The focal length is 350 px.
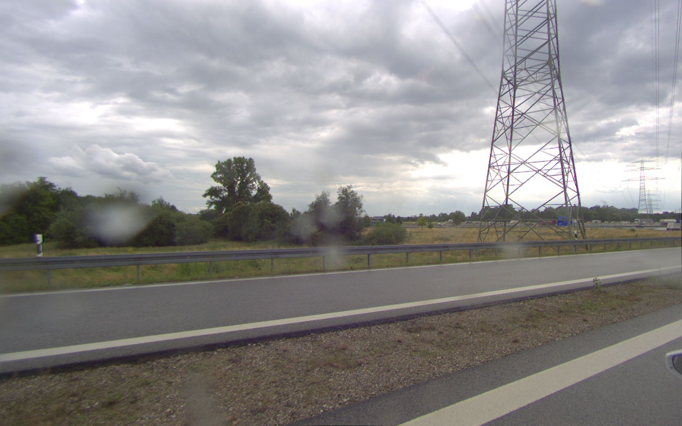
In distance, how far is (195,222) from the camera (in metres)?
67.3

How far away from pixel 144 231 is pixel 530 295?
215 feet

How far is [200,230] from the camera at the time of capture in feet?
208

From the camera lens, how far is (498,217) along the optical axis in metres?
41.9

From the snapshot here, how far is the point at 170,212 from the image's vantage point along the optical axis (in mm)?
63534

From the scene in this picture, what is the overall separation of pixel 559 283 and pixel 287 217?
6610 cm

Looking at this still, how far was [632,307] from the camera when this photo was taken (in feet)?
20.5

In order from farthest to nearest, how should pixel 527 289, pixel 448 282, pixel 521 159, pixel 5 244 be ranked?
pixel 5 244 → pixel 521 159 → pixel 448 282 → pixel 527 289

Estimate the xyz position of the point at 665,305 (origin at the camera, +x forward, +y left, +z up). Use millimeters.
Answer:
(6064, -5578, -1505)

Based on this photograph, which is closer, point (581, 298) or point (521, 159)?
point (581, 298)

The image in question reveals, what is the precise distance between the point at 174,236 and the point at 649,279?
63143 mm

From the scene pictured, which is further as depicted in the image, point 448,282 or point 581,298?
point 448,282

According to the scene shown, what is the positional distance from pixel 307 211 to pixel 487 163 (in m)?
31.3

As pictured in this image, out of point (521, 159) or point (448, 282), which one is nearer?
point (448, 282)

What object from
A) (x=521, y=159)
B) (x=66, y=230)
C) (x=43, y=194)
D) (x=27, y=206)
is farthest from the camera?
(x=43, y=194)

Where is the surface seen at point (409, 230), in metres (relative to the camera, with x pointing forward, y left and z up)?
(59.61, -11.26, -2.45)

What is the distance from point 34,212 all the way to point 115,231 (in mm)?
26876

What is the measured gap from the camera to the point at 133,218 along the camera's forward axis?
5880 centimetres

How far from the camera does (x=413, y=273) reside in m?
10.5

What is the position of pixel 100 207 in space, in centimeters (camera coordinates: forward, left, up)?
(6318, 4397, 146)

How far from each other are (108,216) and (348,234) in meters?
41.7

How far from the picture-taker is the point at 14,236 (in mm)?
67279

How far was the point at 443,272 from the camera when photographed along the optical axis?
10.7m
